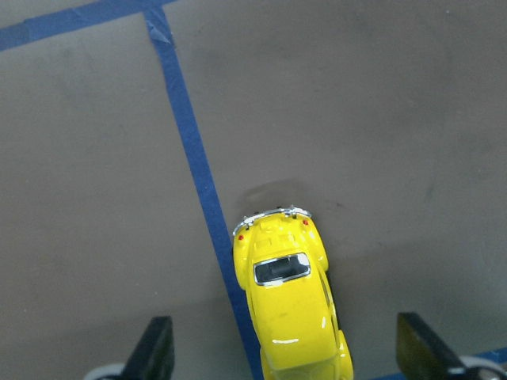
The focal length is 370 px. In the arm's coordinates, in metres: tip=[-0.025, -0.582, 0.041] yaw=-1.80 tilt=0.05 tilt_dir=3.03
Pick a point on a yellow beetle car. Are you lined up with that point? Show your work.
Yellow beetle car: at (288, 305)
Going straight down, the gripper lands at: (281, 319)
Offset right in the image ≈ 0.003 m
Offset up in the image ≈ 0.006 m
Image right, in the arm's axes = (cos(yaw), sin(yaw)) = (cos(-1.80), sin(-1.80)) = (-0.227, -0.974)
Image up, in the arm's axes = (-sin(yaw), cos(yaw)) = (0.974, -0.227)
Move = offset right * image right + offset up * image up = 0.003 * (-0.227, -0.974) + 0.006 * (0.974, -0.227) = (0.005, -0.004) m
Target = tip + move = (-0.025, -0.582) + (0.005, -0.004) = (-0.020, -0.586) m
Length of the move = sqrt(0.005^2 + (-0.004)^2) = 0.006 m
Lined up (within 0.02 m)? 0.006 < 0.02, so yes
